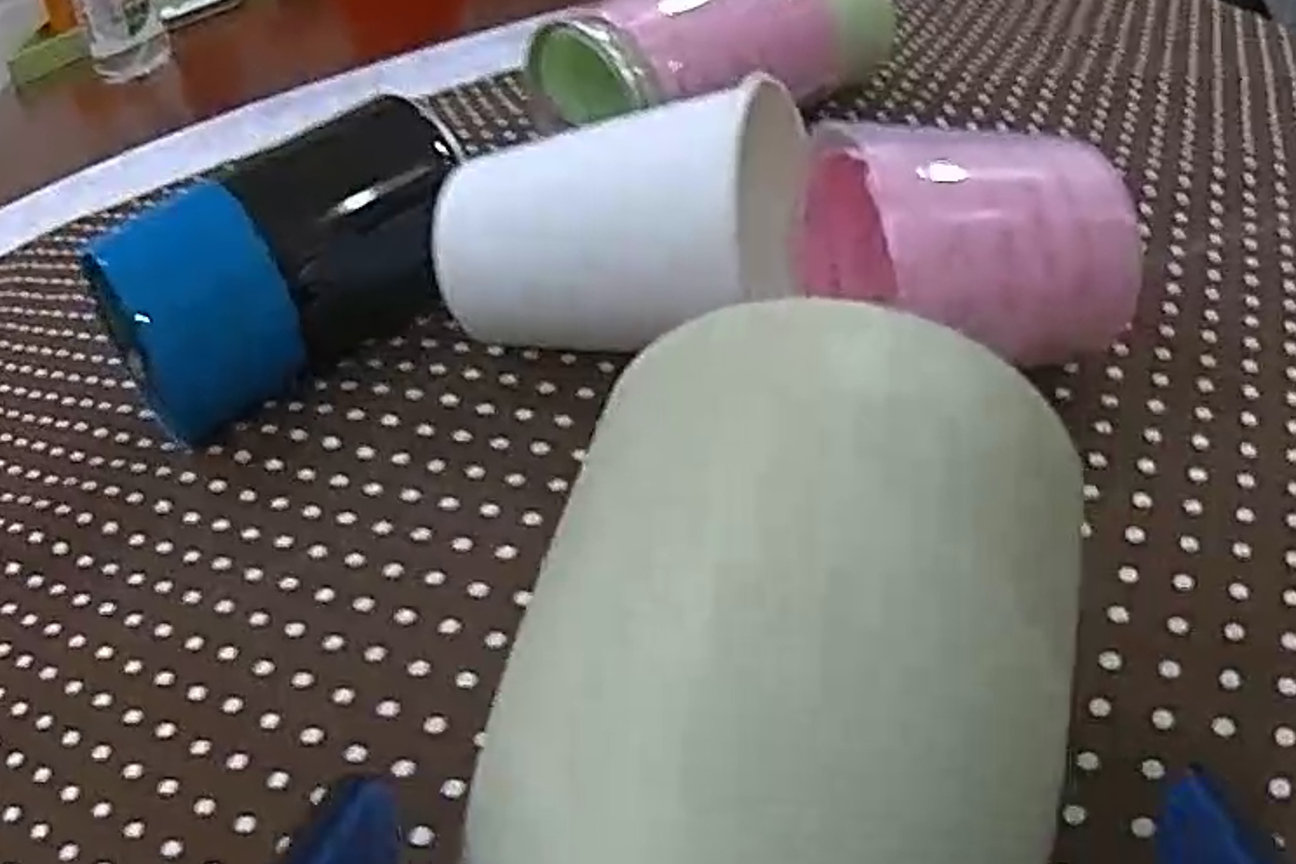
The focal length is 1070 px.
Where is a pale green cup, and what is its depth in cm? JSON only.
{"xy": [765, 723], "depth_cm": 10.9}
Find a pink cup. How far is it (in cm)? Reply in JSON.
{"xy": [974, 253], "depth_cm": 22.6}
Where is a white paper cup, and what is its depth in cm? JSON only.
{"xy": [608, 244], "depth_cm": 24.6}
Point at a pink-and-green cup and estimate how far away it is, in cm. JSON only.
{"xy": [713, 35], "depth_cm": 34.2}
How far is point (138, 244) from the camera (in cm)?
24.3
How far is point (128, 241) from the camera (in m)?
0.24
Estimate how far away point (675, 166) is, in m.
0.24
